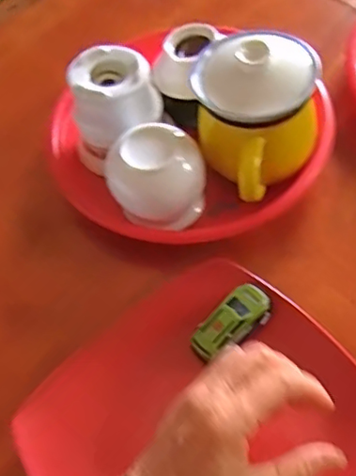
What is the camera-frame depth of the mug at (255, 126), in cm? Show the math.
Edges: (255, 31), (255, 202)
Actual size parallel to the image plane ~ 13.5 cm
Apparent size = 202 - 31 = 171 px
Focal length ~ 570 px
Distance from the camera = focal length * actual size / apparent size = 570 * 13.5 / 171 = 45.0 cm
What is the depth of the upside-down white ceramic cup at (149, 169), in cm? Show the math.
Edges: (154, 122), (154, 227)
Actual size parallel to the image plane ~ 8.2 cm
Apparent size = 227 - 122 = 105 px
Distance from the camera = focal length * actual size / apparent size = 570 * 8.2 / 105 = 44.5 cm
